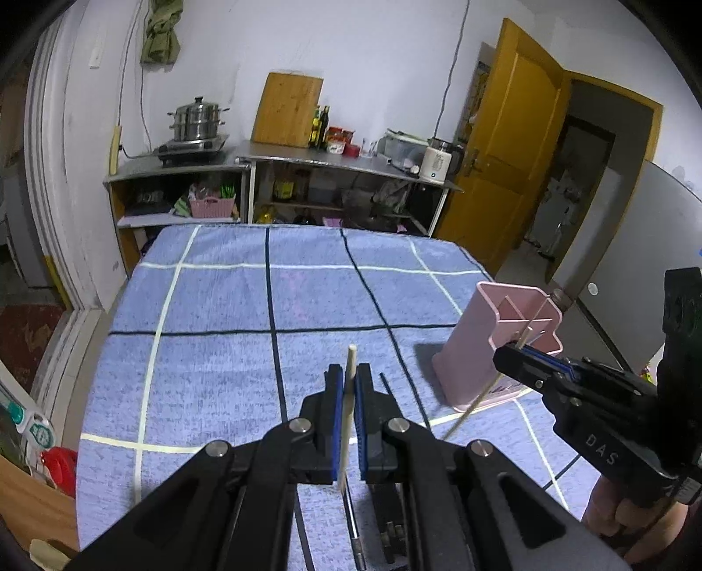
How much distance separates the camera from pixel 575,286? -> Approx. 85.2 inches.
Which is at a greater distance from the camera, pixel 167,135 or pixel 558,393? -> Pixel 167,135.
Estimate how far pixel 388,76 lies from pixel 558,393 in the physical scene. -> Approx. 69.1 inches.
